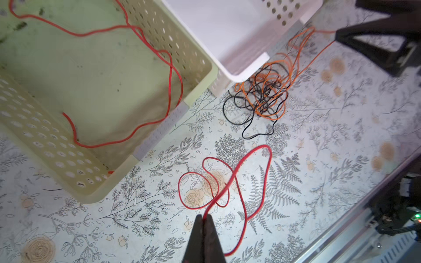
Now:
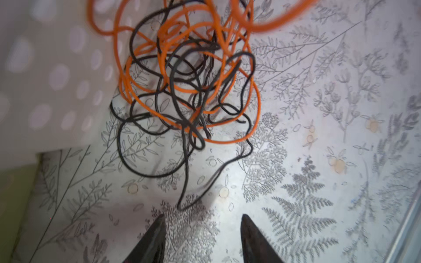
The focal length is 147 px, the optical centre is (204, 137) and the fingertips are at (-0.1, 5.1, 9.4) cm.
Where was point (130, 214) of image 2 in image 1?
[216, 131]
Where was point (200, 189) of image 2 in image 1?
[245, 138]
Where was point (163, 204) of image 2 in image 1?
[229, 135]
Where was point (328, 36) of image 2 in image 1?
[322, 106]
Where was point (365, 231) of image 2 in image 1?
[315, 209]
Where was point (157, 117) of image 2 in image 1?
[244, 99]
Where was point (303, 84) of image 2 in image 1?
[304, 120]
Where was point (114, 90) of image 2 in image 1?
[234, 84]
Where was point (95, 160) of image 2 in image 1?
[214, 105]
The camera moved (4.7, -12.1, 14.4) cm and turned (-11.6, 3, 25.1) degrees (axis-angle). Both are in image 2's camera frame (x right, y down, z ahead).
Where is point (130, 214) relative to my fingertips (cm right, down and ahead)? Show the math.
Same point in image 1: (216, 131)
Lens distortion: small
With the camera's turn undone = (216, 131) rotated by (11.6, -3, -25.1) degrees = (198, 98)
Parallax in y = 98 - 214 = -116 px
Pixels from centre = 98 - 137 = -39 px
Depth = (focal length × move down - pixels from centre × move ahead) / parallax = (147 × (-12.1) - (-39) × 14.4) / (-116) = (-1778.7 - (-561.6)) / (-116) = -1217.1 / (-116) = 10.5 cm
Right of the camera ≈ -5.3 cm
Down from the camera ≈ 5.1 cm
From the fingertips = (right, down, depth) - fingertips = (-5.3, 5.1, 10.5) - (-0.1, 5.1, 9.4) = (-5.2, 0.0, 1.1) cm
Between the fingers? no
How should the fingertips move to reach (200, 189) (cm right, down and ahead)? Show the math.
Same point in image 1: (245, 138)
Lens distortion: small
With the camera's turn undone = (245, 138) rotated by (11.6, -3, -25.1) degrees = (228, 93)
Parallax in y = 93 - 189 = -96 px
Pixels from centre = 93 - 137 = -44 px
Depth = (focal length × move down - pixels from centre × move ahead) / parallax = (147 × (-12.1) - (-44) × 14.4) / (-96) = (-1778.7 - (-633.6)) / (-96) = -1145.1 / (-96) = 11.9 cm
Right of the camera ≈ -0.3 cm
Down from the camera ≈ 3.9 cm
From the fingertips = (right, down, depth) - fingertips = (-0.3, 3.9, 11.9) - (-0.1, 5.1, 9.4) = (-0.2, -1.2, 2.5) cm
Between the fingers? no
